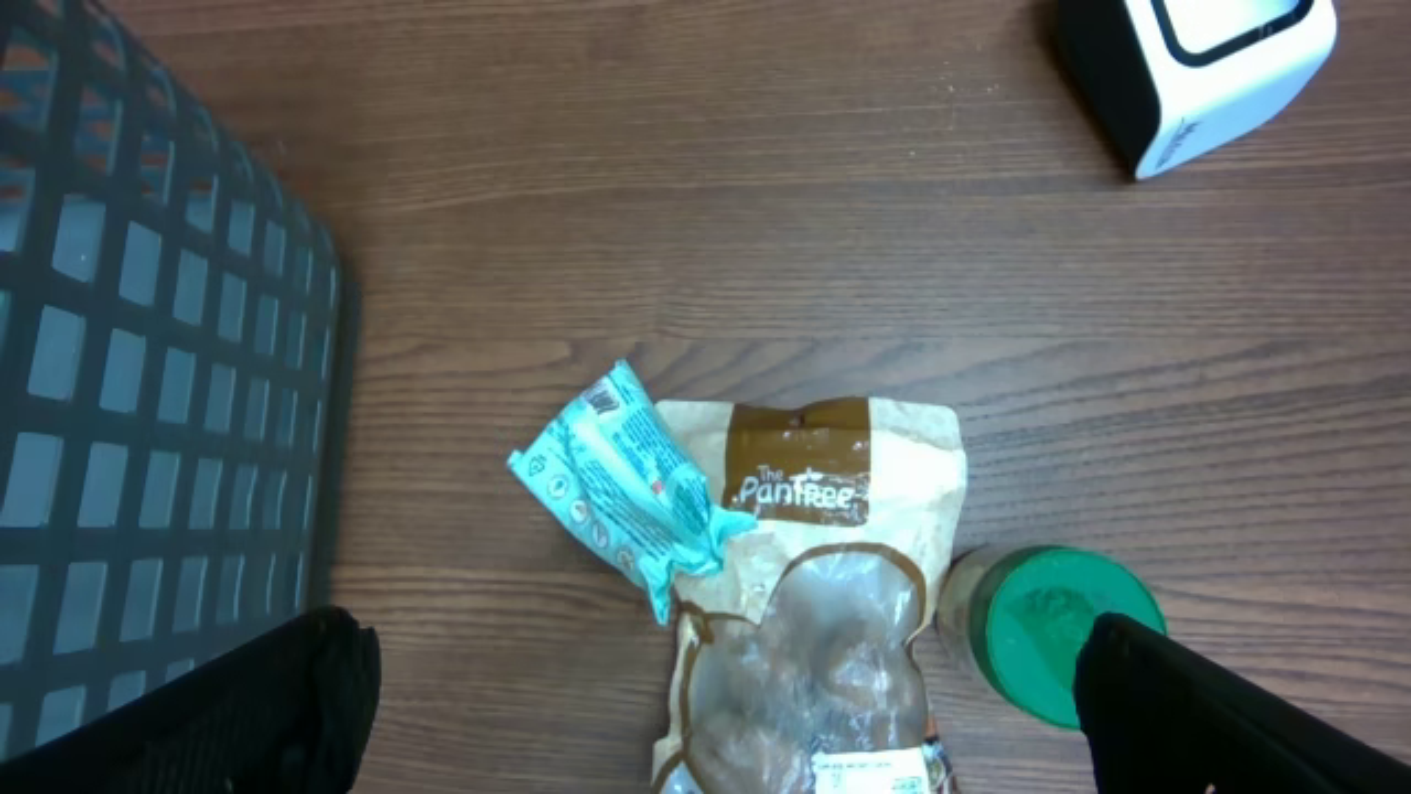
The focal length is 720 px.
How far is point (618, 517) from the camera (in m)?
0.320
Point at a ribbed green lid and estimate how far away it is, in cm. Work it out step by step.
Pixel: (1050, 585)
Edges: (997, 687), (1113, 562)
Size in pixels = √((1113 - 997)² + (687 - 562)²) = 171 px
True size ≈ 6.4 cm
Distance from the camera = focal length · true size / size in pixels = 720 · 6.4 / 171 = 26.9 cm
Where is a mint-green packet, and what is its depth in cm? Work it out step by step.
Pixel: (605, 466)
Edges: (582, 544), (685, 453)
Size in pixels = √((685 - 582)² + (544 - 453)²) = 137 px
True size ≈ 6.3 cm
Distance from the camera = focal length · true size / size in pixels = 720 · 6.3 / 137 = 33.1 cm
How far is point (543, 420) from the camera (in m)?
0.383
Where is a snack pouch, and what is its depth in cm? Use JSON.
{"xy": [801, 713], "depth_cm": 30.9}
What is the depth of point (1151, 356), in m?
0.361
